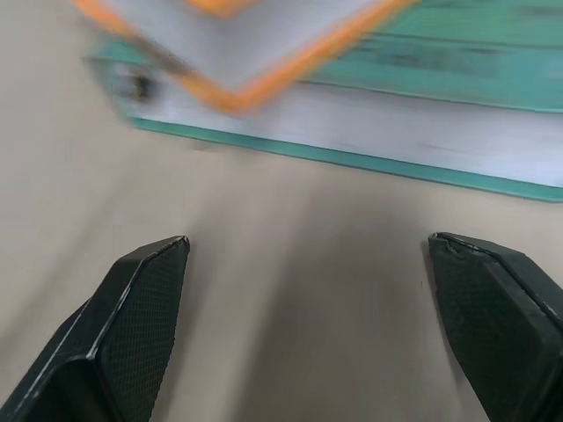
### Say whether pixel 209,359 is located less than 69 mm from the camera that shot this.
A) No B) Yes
A) No

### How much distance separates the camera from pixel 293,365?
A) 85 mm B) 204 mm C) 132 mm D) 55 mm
A) 85 mm

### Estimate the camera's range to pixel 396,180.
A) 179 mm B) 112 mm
B) 112 mm

